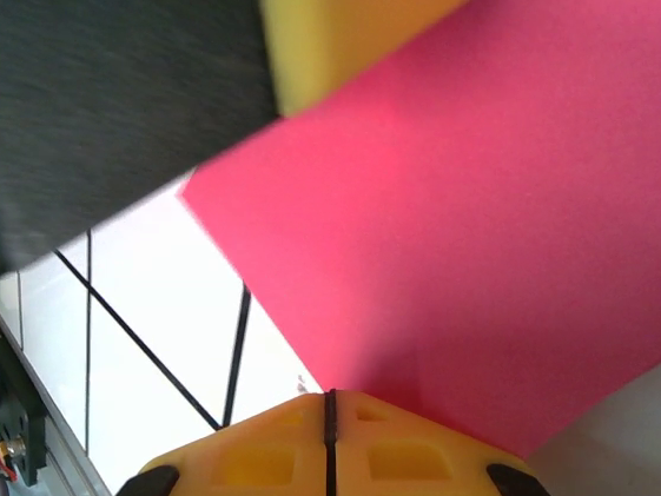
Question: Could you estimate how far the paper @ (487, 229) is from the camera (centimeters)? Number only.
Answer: 7.5

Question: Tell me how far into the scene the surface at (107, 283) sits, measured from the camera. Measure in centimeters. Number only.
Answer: 18.5

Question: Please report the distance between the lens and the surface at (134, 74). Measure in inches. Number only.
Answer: 1.6

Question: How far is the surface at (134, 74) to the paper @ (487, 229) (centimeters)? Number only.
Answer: 5.6

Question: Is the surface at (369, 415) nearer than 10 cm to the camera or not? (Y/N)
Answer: Y

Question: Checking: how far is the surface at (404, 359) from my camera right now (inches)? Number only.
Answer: 3.5

